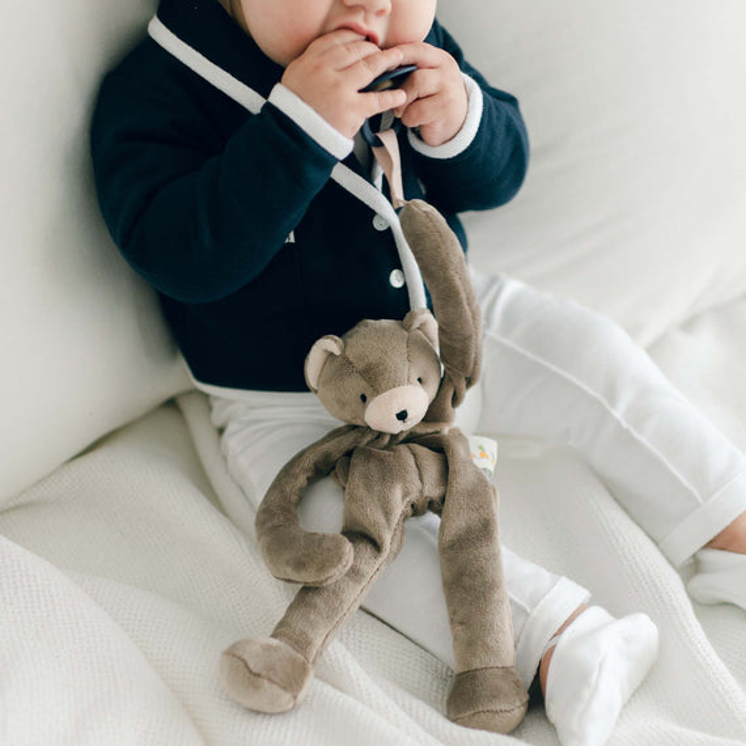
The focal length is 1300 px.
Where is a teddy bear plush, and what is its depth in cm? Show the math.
Location: (390, 491)
Edge pixels: (292, 707), (426, 204)
Span in pixels = √((426 - 292)² + (707 - 204)²) = 521 px
True span ≈ 31.9 cm
Depth = focal length · true span / span in pixels = 1300 · 31.9 / 521 = 79.6 cm
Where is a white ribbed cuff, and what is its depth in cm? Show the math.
Location: (546, 626)
Edge pixels: (518, 675), (572, 581)
Span in pixels = √((572 - 518)² + (675 - 581)²) = 108 px
True span ≈ 6.7 cm
Depth = focal length · true span / span in pixels = 1300 · 6.7 / 108 = 80.6 cm
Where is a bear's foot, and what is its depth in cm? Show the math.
Location: (265, 674)
Edge pixels: (220, 662), (308, 686)
Span in pixels = √((308 - 220)² + (686 - 662)²) = 91 px
True span ≈ 5.2 cm
Depth = focal length · true span / span in pixels = 1300 · 5.2 / 91 = 74.3 cm
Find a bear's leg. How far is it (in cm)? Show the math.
Location: (478, 601)
Edge pixels: (460, 436), (491, 729)
Span in pixels = √((491 - 460)² + (729 - 436)²) = 295 px
True span ≈ 17.8 cm
Depth = focal length · true span / span in pixels = 1300 · 17.8 / 295 = 78.4 cm
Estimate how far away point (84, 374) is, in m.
0.90
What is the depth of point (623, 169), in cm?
102.4
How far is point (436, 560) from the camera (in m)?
0.82
